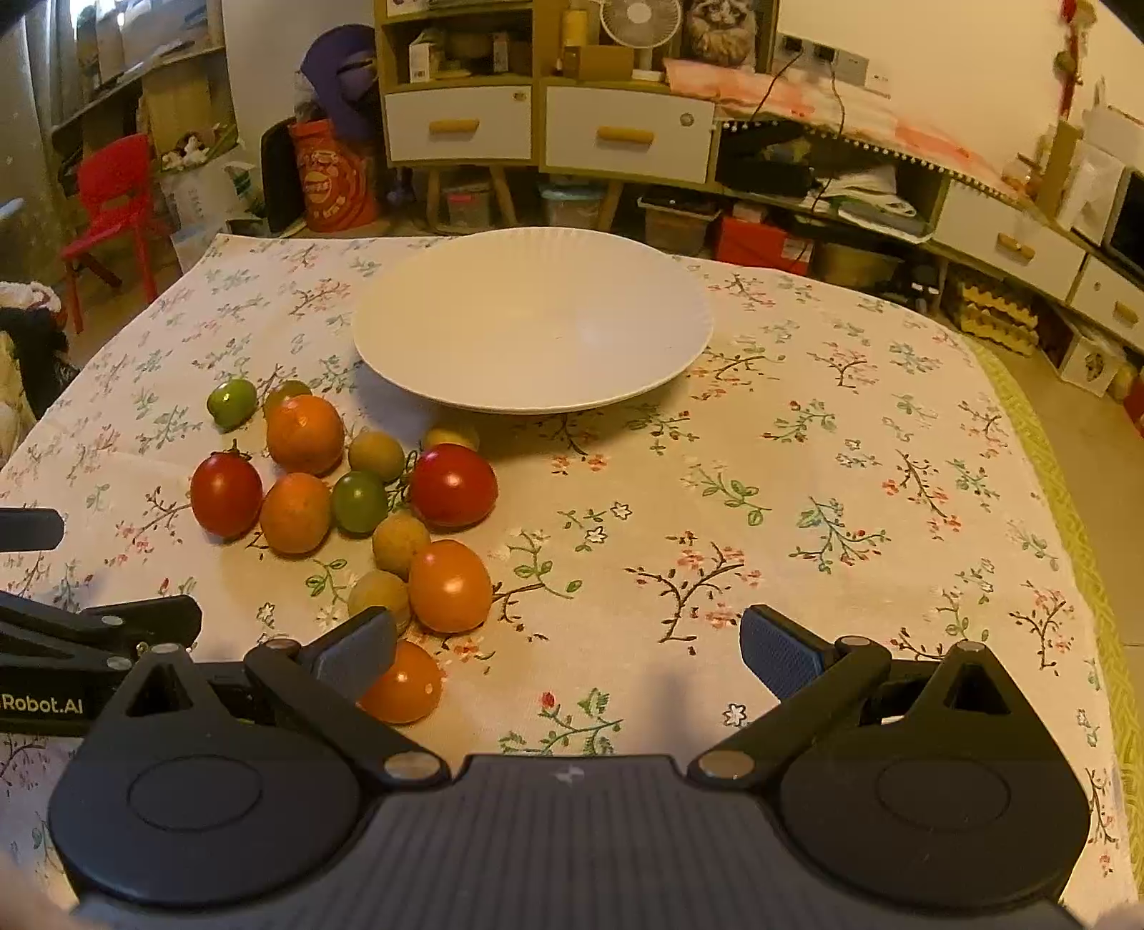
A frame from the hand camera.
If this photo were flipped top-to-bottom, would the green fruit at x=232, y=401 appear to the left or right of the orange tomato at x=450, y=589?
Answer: left
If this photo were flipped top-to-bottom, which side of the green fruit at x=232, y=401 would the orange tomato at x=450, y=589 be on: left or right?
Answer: right
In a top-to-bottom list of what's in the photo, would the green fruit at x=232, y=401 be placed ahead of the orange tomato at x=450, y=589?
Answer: yes
